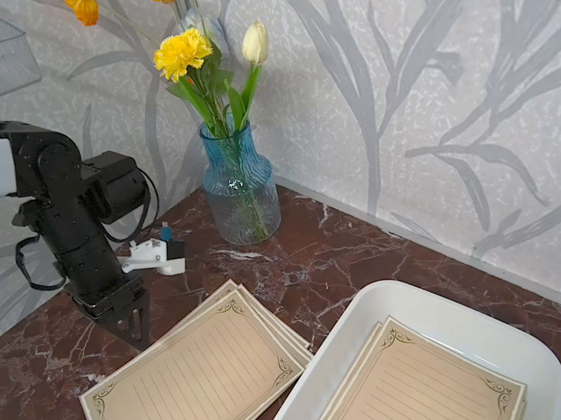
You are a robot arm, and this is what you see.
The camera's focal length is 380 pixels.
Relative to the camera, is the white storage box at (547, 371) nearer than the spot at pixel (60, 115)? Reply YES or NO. YES
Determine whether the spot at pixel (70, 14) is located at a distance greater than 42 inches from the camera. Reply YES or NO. NO
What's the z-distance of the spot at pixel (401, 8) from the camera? 50.3 centimeters
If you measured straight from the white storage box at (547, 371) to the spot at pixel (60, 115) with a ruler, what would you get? 78.2 centimeters
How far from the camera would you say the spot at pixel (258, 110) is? 79.6 centimeters
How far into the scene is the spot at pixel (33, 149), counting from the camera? 37.5 centimeters
